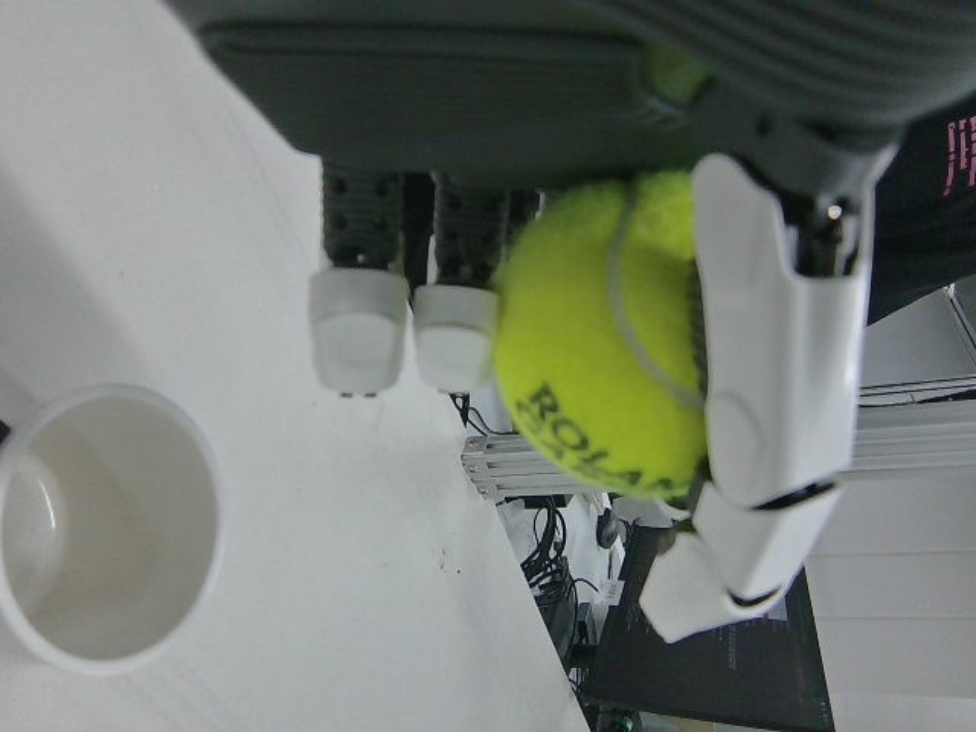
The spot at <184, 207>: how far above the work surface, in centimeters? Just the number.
0.0

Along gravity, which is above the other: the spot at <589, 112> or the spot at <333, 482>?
spot at <589, 112>

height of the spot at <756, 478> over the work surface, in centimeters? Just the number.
28.7

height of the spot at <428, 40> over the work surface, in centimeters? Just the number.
26.0

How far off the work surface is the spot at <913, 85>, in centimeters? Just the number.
30.4

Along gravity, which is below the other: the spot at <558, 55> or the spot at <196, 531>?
spot at <196, 531>

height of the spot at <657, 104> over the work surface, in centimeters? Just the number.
28.1

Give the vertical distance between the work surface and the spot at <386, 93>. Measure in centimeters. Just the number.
25.2

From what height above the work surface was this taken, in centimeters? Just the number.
29.0

